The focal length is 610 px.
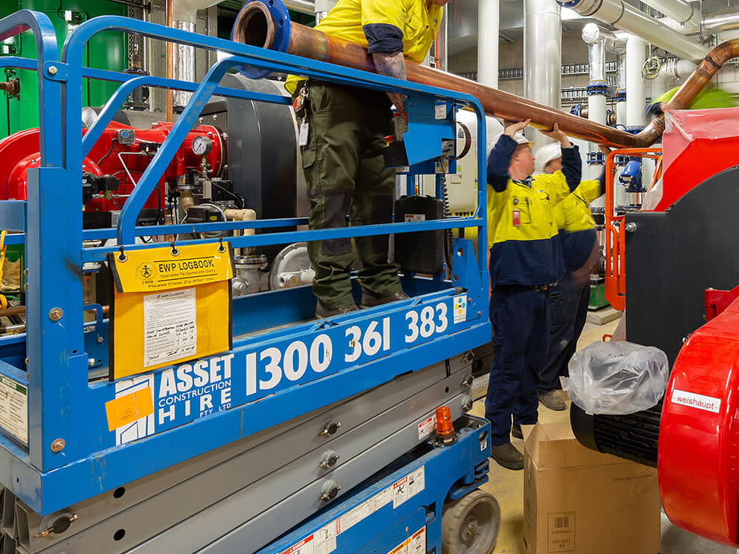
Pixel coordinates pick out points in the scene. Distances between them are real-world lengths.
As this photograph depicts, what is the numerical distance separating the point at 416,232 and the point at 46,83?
5.10 feet

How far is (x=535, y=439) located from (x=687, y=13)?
564 centimetres

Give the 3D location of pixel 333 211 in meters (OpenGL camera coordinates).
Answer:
(-0.11, 0.24, -2.24)

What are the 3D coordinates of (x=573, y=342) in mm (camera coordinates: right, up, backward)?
(1380, -441, -3932)

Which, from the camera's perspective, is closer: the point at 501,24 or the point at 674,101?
the point at 674,101

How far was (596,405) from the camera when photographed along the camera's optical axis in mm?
1532

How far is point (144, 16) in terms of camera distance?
697 cm

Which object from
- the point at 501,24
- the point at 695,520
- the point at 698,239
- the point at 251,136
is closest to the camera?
the point at 695,520

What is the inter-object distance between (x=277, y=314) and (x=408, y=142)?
0.93 meters

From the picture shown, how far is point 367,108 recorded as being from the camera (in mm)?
2282

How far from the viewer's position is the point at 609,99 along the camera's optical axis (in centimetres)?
710

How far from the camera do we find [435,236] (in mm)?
2577

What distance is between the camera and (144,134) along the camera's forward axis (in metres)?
3.28

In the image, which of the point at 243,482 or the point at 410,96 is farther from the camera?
the point at 410,96

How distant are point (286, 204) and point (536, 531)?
68.8 inches

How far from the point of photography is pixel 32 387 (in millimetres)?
1367

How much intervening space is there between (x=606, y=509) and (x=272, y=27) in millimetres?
1955

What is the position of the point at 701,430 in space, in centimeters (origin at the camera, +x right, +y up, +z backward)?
(70, -32, -118)

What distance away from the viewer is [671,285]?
2.13 metres

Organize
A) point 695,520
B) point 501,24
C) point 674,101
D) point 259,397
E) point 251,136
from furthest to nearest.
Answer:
point 501,24 → point 674,101 → point 251,136 → point 259,397 → point 695,520

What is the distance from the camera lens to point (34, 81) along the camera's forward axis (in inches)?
292

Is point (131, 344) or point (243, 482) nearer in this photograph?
point (131, 344)

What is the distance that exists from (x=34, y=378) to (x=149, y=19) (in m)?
6.43
